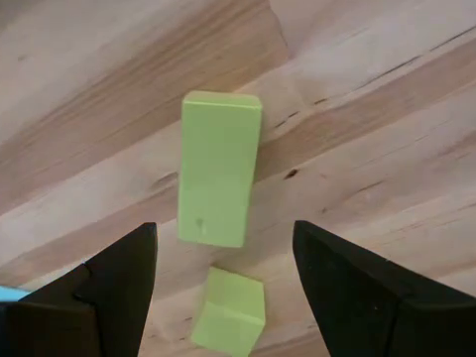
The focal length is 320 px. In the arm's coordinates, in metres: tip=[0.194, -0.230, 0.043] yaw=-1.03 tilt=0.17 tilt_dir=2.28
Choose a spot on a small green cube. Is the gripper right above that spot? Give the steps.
Small green cube: pixel (229, 312)
Spot straight below the gripper: (234, 204)
Gap right in the image ~ 0.000 m
Gap up in the image ~ -0.058 m
Image right, in the arm's axes = (cos(yaw), sin(yaw)) = (cos(-1.03), sin(-1.03)) = (0.515, -0.857)
Image up, in the arm's axes = (-sin(yaw), cos(yaw)) = (0.857, 0.515)
Move = gap right * image right + gap up * image up = 0.000 * (0.515, -0.857) + (-0.058) * (0.857, 0.515) = (-0.050, -0.030) m
New position = tip + move = (0.194, -0.230) + (-0.050, -0.030) = (0.144, -0.260) m
Distance to move = sqrt((-0.050)**2 + (-0.030)**2) = 0.058 m
Lined up (within 0.02 m)? 0.058 >= 0.02, so no
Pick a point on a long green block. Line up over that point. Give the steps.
Long green block: pixel (218, 169)
Spot straight below the gripper: (234, 204)
Gap right in the image ~ -0.007 m
Gap up in the image ~ 0.015 m
Image right, in the arm's axes = (cos(yaw), sin(yaw)) = (cos(-1.03), sin(-1.03)) = (0.515, -0.857)
Image up, in the arm's axes = (-sin(yaw), cos(yaw)) = (0.857, 0.515)
Move = gap right * image right + gap up * image up = -0.007 * (0.515, -0.857) + 0.015 * (0.857, 0.515) = (0.009, 0.014) m
New position = tip + move = (0.194, -0.230) + (0.009, 0.014) = (0.203, -0.216) m
Distance to move = sqrt(0.009**2 + 0.014**2) = 0.017 m
Already lined up (within 0.02 m)? 0.017 < 0.02, so yes
